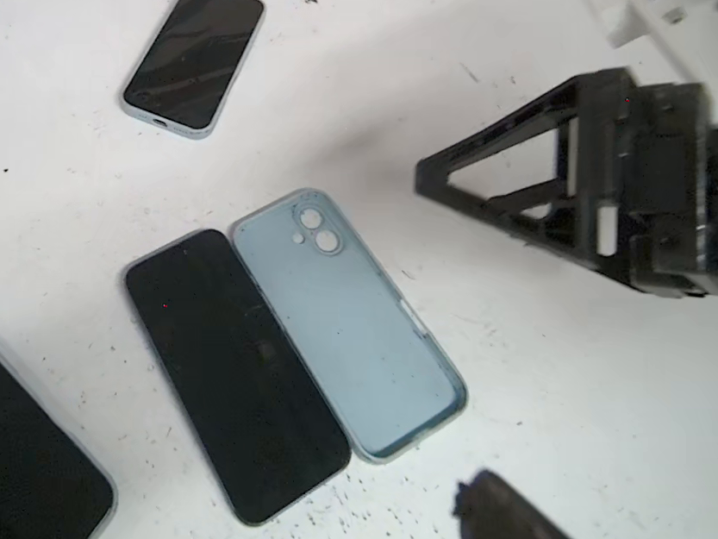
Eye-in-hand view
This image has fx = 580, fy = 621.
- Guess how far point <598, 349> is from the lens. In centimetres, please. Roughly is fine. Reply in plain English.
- Around 42 centimetres.
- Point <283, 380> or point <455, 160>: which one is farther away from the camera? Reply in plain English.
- The farther one is point <283, 380>.
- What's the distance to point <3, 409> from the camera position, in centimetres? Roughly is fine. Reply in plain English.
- Looks like 28 centimetres.
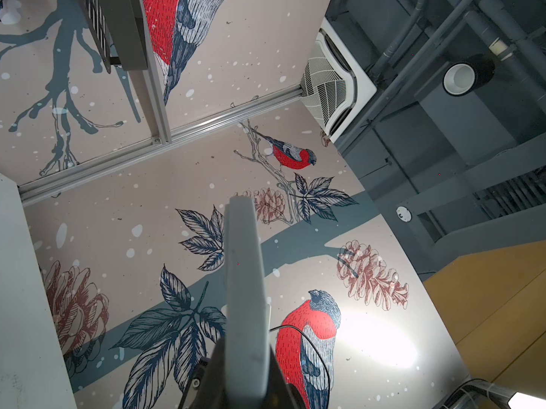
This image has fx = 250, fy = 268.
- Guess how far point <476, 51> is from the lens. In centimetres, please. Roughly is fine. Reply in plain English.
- Around 177 centimetres.
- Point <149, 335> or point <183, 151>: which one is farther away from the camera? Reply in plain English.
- The farther one is point <183, 151>.
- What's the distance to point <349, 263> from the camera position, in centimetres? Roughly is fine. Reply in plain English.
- Looks like 80 centimetres.
